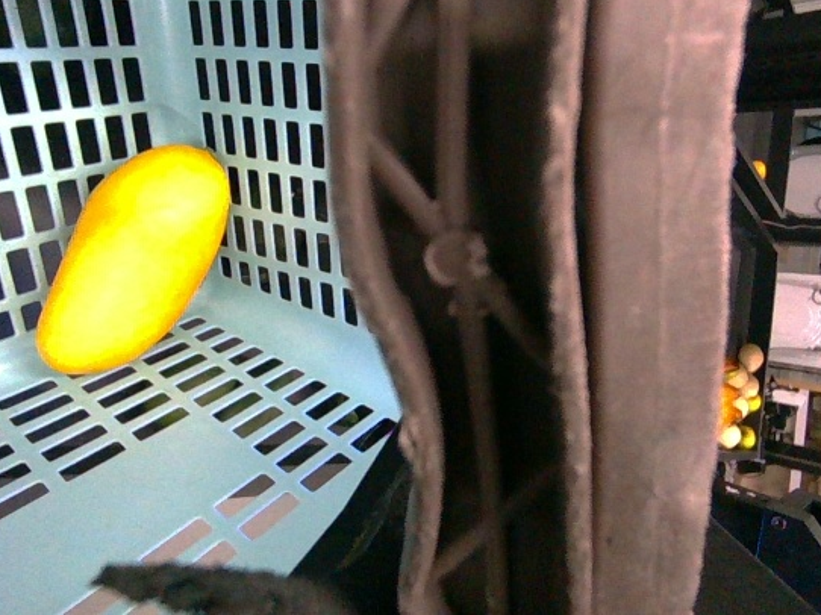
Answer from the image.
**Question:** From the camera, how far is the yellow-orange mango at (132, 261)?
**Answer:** approximately 0.266 meters

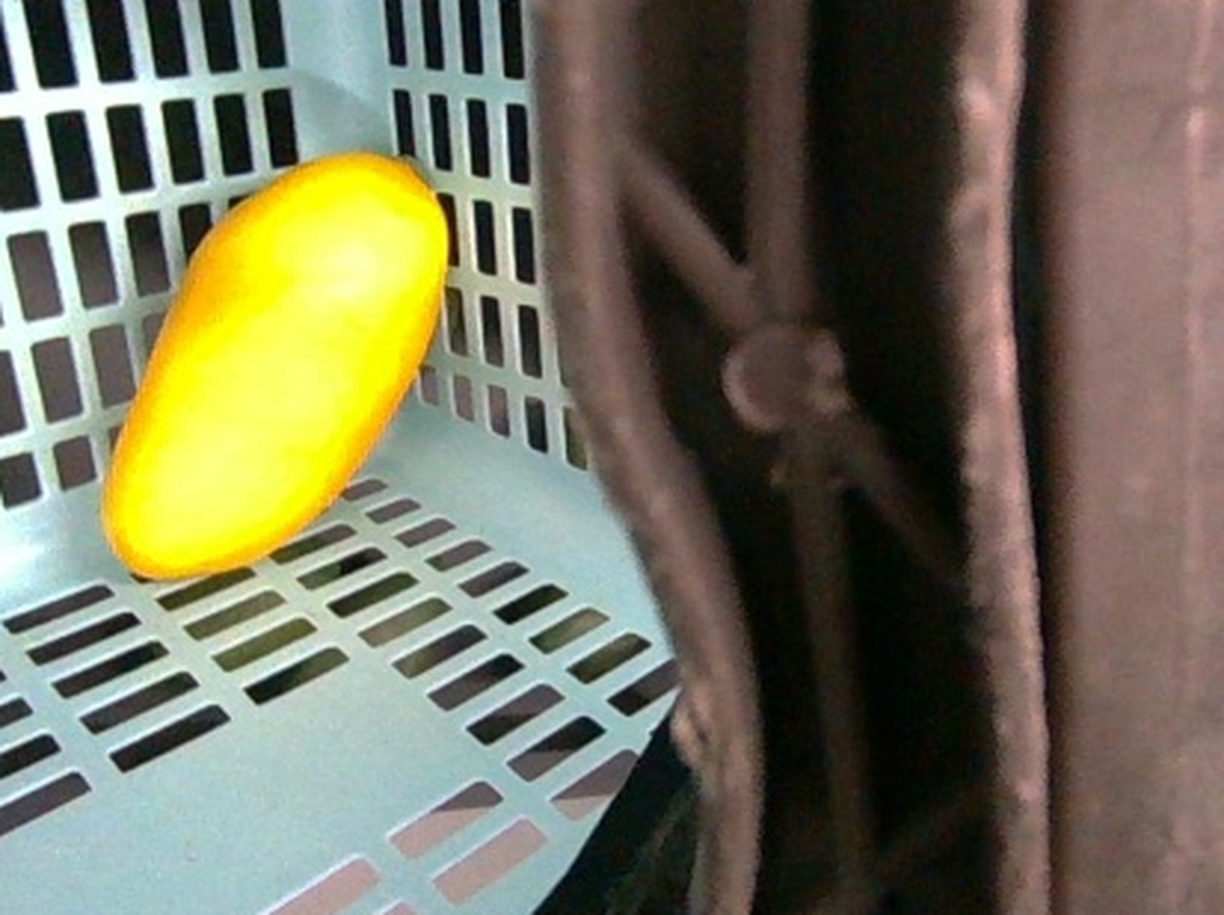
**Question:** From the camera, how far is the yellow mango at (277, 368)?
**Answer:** approximately 0.286 meters

